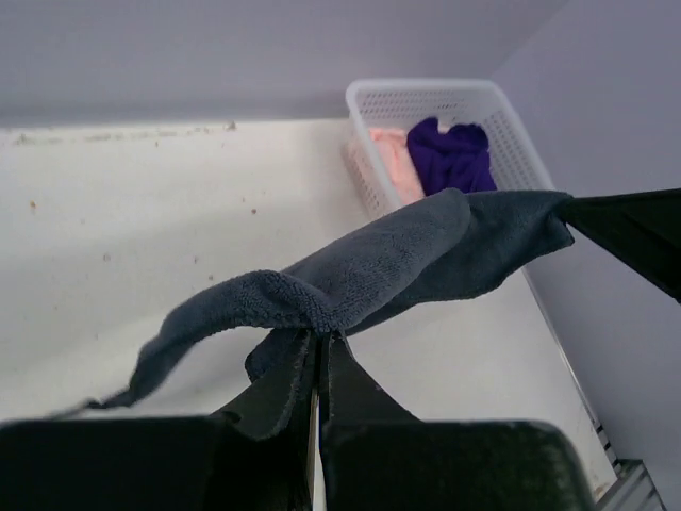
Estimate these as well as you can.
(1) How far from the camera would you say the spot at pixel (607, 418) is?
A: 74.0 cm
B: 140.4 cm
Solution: A
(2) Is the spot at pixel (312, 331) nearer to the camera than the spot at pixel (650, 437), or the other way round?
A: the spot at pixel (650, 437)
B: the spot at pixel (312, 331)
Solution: B
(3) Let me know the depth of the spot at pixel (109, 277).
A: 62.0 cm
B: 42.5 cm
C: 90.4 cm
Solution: B
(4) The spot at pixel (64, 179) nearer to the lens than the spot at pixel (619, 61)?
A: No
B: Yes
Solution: B
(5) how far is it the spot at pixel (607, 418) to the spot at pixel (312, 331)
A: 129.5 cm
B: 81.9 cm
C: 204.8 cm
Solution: B
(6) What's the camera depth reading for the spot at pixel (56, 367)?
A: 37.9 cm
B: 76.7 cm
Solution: A
